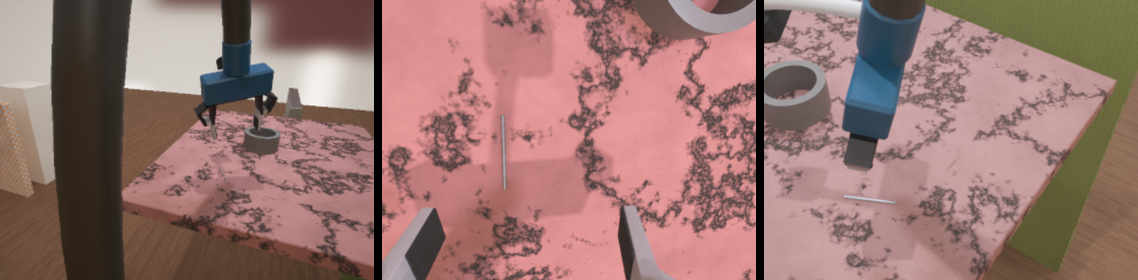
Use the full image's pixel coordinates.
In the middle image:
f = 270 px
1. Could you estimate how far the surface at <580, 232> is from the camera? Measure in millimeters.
~270 millimeters
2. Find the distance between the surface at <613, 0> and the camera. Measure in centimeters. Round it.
~22 centimeters
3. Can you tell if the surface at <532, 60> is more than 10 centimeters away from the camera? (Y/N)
Y
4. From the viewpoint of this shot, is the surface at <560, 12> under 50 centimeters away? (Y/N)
Y
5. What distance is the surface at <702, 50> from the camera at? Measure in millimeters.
~245 millimeters
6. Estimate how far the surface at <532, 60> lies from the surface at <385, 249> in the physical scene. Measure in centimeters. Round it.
~21 centimeters
